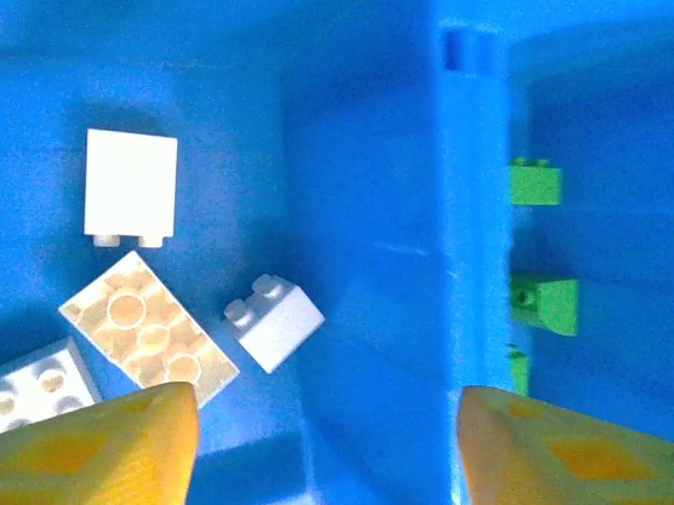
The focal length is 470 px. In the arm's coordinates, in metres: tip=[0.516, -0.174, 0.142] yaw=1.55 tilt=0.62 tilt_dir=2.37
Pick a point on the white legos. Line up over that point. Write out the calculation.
White legos: at (152, 334)
Where the gripper would land: (202, 306)
Error right in the image: about -0.023 m
Error up in the image: about -0.005 m
Image right, in the arm's axes = (cos(yaw), sin(yaw)) = (cos(1.55), sin(1.55)) = (0.021, 1.000)
Image up, in the arm's axes = (-sin(yaw), cos(yaw)) = (-1.000, 0.021)
Move = error right * image right + error up * image up = -0.023 * (0.021, 1.000) + (-0.005) * (-1.000, 0.021) = (0.005, -0.023) m
New position = tip + move = (0.516, -0.174) + (0.005, -0.023) = (0.521, -0.197) m
Distance to move = sqrt(0.005^2 + (-0.023)^2) = 0.024 m
Lined up already (within 0.02 m)? 0.024 >= 0.02, so no
